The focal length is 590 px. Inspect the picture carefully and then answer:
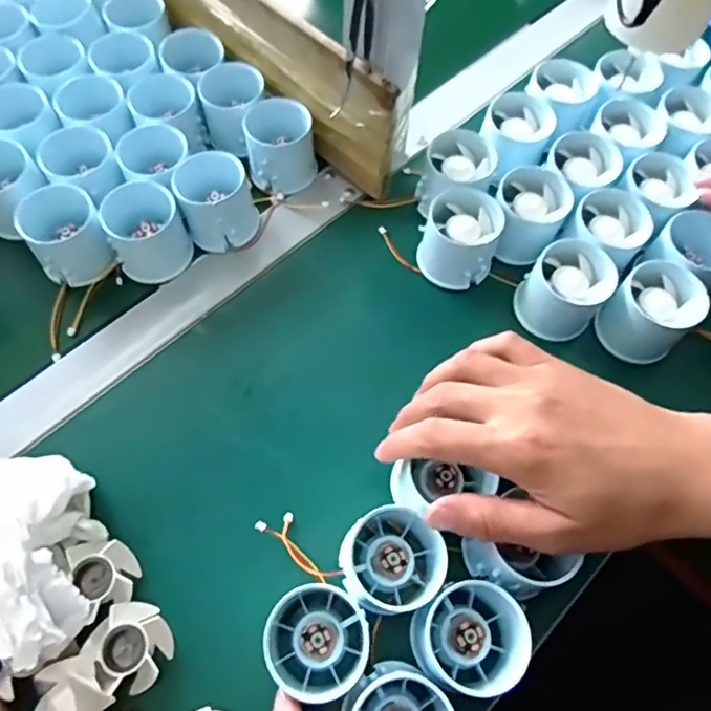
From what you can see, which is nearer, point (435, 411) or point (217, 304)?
point (435, 411)

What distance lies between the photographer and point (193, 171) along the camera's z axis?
1.380 feet

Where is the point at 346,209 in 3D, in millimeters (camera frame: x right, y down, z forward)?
(-7, -116, 463)

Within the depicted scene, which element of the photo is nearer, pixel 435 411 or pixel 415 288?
pixel 435 411

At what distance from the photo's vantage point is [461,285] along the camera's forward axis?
436 millimetres

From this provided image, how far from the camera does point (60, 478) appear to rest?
0.340m

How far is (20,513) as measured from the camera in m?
0.309

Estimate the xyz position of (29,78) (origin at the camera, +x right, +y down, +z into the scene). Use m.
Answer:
(-0.262, -0.223, 0.463)

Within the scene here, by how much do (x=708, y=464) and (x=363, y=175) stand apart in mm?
301

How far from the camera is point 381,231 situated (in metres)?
0.457

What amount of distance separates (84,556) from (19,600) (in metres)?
0.054

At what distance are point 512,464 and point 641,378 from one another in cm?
18.1

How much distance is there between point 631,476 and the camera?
28.2 centimetres

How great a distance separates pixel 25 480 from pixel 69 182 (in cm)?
21.1

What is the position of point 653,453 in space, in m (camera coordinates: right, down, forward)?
(0.143, 0.047, 0.286)

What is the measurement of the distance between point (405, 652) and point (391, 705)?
32mm

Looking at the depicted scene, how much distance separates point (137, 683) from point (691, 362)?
0.400 meters

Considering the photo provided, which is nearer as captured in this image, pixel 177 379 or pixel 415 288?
pixel 177 379

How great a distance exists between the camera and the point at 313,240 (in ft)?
1.460

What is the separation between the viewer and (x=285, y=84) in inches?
17.83

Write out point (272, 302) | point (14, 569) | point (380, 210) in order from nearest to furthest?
point (14, 569) < point (272, 302) < point (380, 210)

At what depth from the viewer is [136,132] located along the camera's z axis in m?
0.440

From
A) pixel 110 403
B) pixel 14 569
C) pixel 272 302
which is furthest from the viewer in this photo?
pixel 272 302
